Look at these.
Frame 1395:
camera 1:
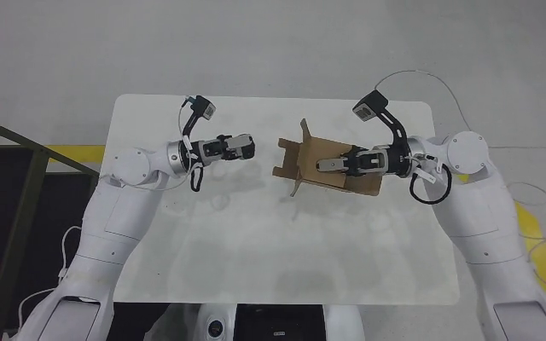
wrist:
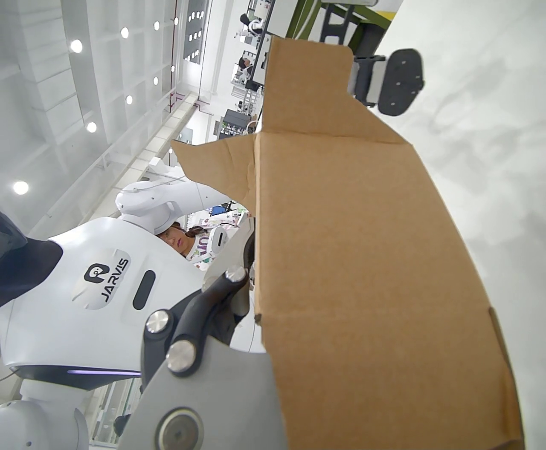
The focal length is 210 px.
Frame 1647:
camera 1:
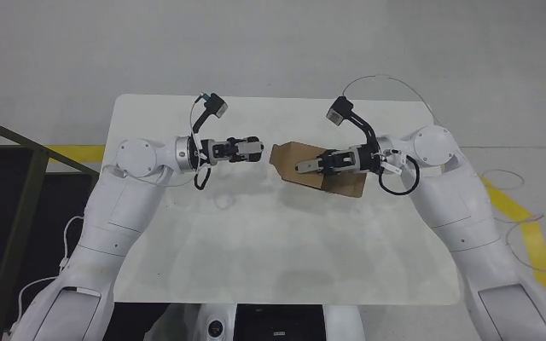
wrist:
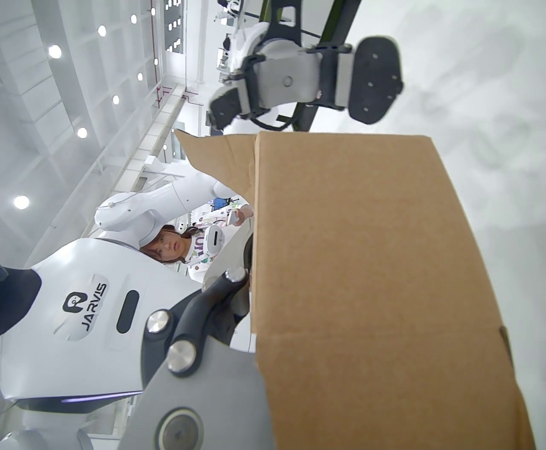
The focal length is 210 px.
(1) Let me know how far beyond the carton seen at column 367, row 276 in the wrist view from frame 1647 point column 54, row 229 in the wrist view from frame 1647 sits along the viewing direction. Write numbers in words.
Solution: three hundred seventy-nine centimetres
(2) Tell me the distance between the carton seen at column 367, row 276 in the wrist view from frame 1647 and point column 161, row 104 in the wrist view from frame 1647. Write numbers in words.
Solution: seven hundred ninety-six centimetres
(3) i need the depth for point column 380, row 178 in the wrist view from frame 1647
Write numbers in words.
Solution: eight centimetres
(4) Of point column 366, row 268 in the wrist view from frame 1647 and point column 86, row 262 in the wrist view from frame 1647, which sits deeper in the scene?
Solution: point column 86, row 262 in the wrist view from frame 1647
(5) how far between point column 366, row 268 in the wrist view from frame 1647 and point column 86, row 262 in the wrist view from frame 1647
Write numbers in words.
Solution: forty-six centimetres
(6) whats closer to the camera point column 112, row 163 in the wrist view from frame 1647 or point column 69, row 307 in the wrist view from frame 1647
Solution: point column 69, row 307 in the wrist view from frame 1647
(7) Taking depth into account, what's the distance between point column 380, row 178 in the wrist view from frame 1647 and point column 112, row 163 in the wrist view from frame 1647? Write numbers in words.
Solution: six hundred eighty-one centimetres
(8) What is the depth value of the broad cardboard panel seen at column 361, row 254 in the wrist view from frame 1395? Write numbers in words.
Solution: seven centimetres
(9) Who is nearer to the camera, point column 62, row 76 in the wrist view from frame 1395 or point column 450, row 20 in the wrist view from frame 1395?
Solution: point column 450, row 20 in the wrist view from frame 1395
